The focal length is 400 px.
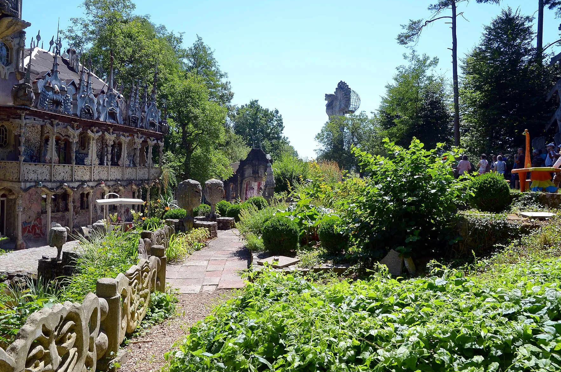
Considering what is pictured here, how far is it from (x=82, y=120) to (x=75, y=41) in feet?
46.2

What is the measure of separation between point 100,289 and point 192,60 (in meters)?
36.1

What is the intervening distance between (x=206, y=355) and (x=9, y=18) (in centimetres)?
1938

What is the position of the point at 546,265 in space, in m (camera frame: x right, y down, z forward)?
(2.67, 0.79, 4.17)

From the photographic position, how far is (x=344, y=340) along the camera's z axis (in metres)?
2.56

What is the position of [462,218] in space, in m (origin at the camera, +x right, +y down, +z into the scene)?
(3.11, 0.55, 7.00)

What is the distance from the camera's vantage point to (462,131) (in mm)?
27672

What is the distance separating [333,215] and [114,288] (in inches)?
198

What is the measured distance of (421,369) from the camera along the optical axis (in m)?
2.31

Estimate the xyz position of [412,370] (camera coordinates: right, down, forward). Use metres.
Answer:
(0.74, 1.04, 2.31)

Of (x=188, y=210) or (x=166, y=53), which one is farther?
(x=166, y=53)

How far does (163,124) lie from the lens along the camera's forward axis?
2751cm

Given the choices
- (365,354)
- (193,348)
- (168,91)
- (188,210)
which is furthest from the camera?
(168,91)

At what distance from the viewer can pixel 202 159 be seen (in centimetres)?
3028

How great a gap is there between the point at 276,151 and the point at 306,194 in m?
50.9

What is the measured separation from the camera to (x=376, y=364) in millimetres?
2420

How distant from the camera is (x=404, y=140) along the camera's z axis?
1184 inches

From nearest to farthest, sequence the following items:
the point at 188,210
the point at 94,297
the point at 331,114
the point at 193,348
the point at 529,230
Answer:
1. the point at 193,348
2. the point at 94,297
3. the point at 529,230
4. the point at 188,210
5. the point at 331,114

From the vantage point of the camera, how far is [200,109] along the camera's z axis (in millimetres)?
29844

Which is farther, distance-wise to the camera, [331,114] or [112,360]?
[331,114]

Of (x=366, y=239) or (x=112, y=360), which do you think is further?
(x=366, y=239)

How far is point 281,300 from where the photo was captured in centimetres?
348

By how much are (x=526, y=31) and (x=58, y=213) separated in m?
28.5
